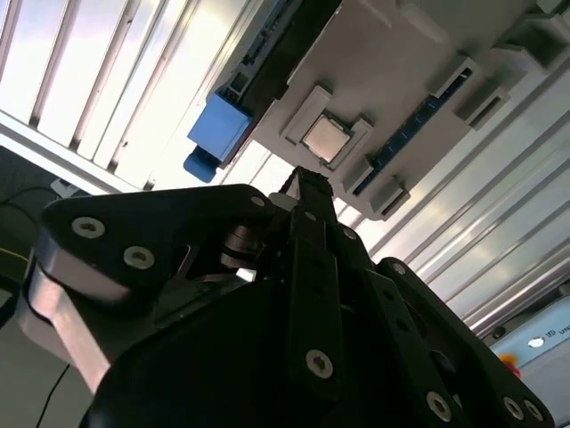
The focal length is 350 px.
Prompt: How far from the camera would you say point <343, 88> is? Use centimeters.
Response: Around 30.1 centimetres.

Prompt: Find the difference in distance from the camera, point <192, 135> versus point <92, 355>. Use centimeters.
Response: That's about 9.8 centimetres.

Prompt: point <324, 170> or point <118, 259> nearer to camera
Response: Point <118, 259> is nearer the lens.

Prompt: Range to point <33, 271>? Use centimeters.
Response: Close to 8.0 centimetres.

